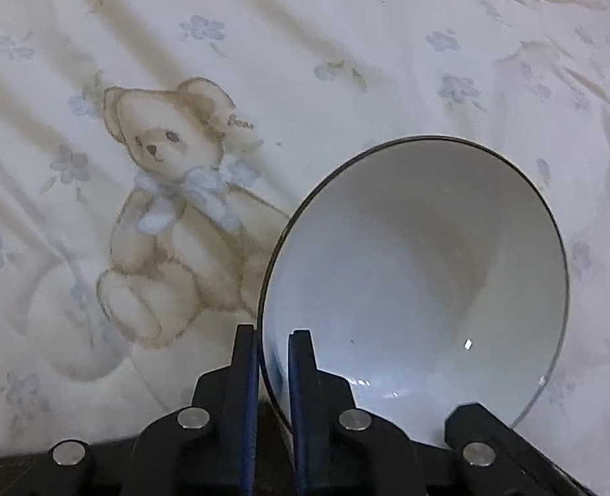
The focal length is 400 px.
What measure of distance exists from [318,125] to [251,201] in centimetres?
4.9

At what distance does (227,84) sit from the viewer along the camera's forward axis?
6.99 inches

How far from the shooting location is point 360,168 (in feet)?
0.429

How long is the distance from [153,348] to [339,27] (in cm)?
19.0

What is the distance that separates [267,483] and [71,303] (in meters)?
0.117

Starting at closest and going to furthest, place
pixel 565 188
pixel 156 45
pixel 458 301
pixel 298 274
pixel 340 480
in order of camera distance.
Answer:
1. pixel 340 480
2. pixel 298 274
3. pixel 458 301
4. pixel 156 45
5. pixel 565 188

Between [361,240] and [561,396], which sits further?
[561,396]

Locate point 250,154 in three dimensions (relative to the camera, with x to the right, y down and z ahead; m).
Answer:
(-0.024, -0.041, 0.174)

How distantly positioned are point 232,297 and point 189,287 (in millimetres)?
19

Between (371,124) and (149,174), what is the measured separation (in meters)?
0.108

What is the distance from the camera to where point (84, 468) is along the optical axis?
2.29 inches

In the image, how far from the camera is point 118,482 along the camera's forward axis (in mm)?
59

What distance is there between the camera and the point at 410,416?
0.143 meters

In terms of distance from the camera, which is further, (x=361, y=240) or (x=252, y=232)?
(x=252, y=232)

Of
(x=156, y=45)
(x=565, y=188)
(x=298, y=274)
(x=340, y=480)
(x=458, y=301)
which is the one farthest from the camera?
(x=565, y=188)

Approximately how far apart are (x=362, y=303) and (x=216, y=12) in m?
0.165

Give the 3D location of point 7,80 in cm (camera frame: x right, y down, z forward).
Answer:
(-15.8, -9.0, 16.0)

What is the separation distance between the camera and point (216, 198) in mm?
169

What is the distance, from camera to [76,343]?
15.1 cm

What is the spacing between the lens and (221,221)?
0.168 metres

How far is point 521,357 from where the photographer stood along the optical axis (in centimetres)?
14.0

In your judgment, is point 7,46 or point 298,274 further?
point 7,46

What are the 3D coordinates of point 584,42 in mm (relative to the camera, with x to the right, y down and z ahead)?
(272, -191, 279)
